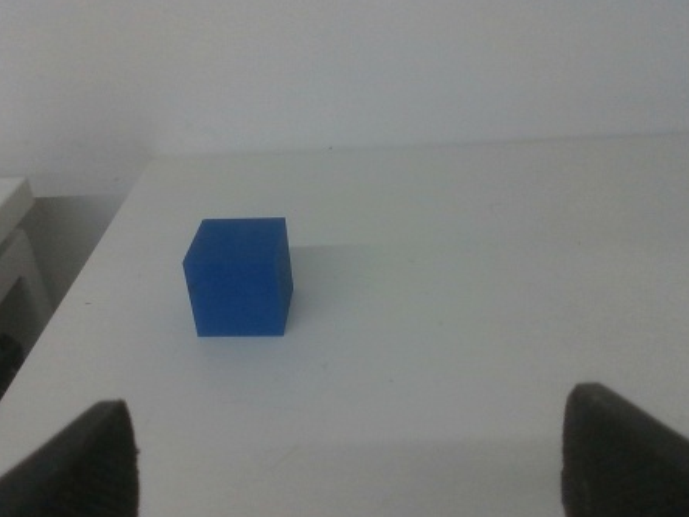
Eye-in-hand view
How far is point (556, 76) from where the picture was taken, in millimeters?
601 millimeters.
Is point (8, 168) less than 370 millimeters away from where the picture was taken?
No.
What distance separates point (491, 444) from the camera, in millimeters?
316 millimeters.
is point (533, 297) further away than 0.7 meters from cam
No.
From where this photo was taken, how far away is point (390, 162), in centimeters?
60.8 centimeters.
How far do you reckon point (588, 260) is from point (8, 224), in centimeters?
46.5 centimeters.
